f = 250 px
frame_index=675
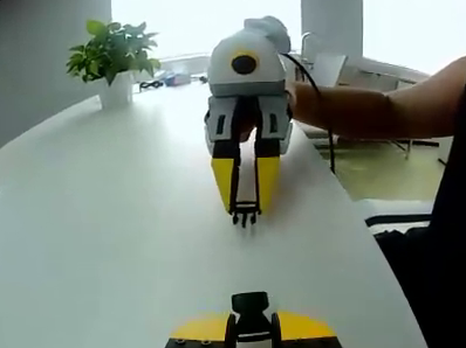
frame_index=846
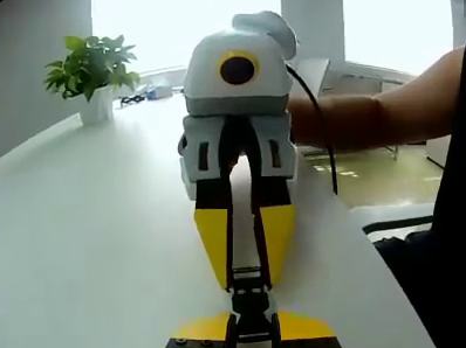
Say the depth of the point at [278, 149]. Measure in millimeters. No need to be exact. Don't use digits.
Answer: One hundred seventy millimetres.
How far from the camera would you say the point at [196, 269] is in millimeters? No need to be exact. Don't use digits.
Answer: One hundred sixty-nine millimetres.
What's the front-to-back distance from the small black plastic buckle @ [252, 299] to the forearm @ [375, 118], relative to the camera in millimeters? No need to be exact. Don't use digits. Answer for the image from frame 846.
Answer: Two hundred nineteen millimetres.
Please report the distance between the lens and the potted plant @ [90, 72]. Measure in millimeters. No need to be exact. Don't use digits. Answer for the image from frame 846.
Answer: Six hundred ninety millimetres.
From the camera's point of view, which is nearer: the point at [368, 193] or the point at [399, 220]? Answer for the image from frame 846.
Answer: The point at [399, 220].
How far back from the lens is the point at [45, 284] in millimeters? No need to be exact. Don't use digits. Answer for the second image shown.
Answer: One hundred fifty-three millimetres.
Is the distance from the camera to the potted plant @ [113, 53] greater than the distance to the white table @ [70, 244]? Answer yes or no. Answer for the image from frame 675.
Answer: Yes.
